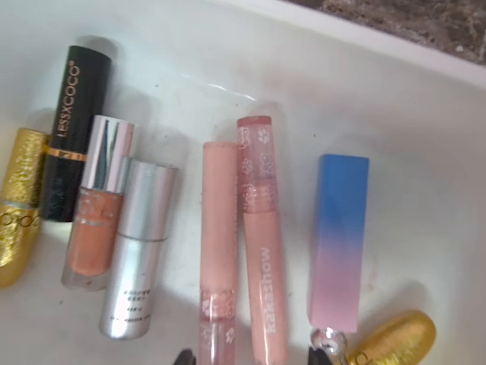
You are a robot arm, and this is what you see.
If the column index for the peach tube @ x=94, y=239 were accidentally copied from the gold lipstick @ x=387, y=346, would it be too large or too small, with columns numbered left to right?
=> too large
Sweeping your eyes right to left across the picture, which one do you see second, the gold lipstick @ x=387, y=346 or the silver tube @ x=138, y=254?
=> the silver tube
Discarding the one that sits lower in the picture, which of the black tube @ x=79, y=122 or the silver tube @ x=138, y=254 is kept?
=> the black tube
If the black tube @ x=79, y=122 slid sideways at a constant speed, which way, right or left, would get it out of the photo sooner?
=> left
